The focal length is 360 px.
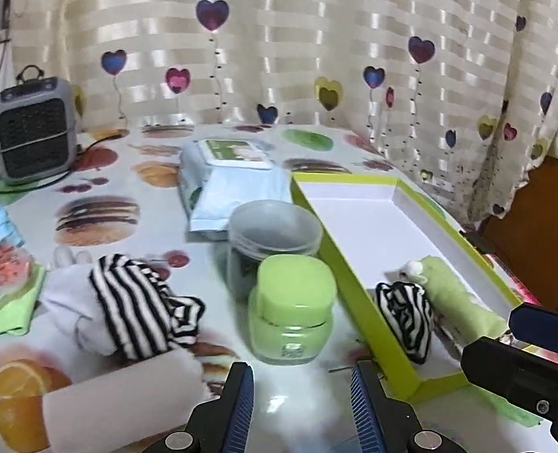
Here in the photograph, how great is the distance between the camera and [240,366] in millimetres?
109

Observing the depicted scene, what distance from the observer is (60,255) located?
22.6 centimetres

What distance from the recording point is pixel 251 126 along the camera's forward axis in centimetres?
65.4

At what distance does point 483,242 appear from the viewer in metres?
0.422

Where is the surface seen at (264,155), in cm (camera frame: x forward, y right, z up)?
(36.9, -1.6, 7.4)

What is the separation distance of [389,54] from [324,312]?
65.2cm

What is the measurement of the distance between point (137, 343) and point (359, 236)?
0.255 meters

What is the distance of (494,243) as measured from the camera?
3.352 ft

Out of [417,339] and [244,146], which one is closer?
[417,339]

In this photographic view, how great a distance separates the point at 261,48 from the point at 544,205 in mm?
874

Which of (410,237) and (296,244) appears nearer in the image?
(296,244)

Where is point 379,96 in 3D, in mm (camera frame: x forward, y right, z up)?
(693, 202, 274)

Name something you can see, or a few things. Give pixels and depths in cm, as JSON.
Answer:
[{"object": "tablecloth", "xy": [301, 425], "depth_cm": 19.2}, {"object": "white cloth roll", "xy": [126, 408], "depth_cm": 16.4}]

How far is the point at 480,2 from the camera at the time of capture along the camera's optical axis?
0.627 m

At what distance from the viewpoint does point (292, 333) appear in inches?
8.14

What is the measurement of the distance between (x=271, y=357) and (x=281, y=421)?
0.043 m

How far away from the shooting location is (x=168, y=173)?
0.450m

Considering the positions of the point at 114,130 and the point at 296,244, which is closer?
the point at 296,244
